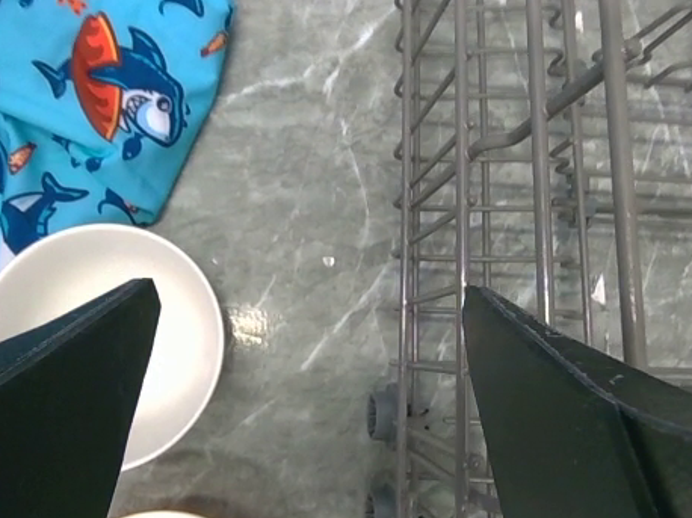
(1) Does the part of the bowl @ column 77, row 265 lie within pixel columns 0 to width / 2?
Solution: Yes.
(2) If the picture stays fixed, which way must the frame move to put the bowl @ column 77, row 265 in the centre, right or left?
Solution: Left.
